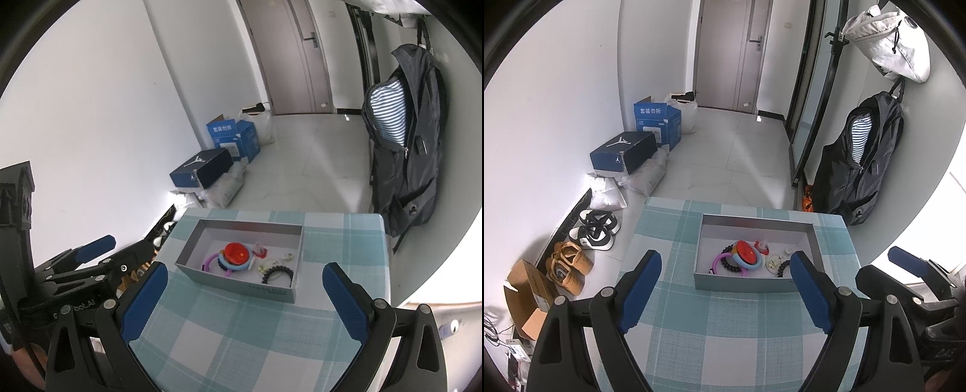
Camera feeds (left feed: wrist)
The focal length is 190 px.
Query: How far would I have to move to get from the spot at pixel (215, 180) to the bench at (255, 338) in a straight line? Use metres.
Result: 1.004 metres
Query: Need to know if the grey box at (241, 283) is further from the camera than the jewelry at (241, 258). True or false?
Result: false
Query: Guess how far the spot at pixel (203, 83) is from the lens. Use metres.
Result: 1.263 metres
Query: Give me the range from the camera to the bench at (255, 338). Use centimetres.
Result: 21.3 centimetres
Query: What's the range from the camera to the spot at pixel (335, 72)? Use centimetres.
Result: 154.0 centimetres
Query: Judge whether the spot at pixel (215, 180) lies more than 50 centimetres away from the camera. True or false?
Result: true
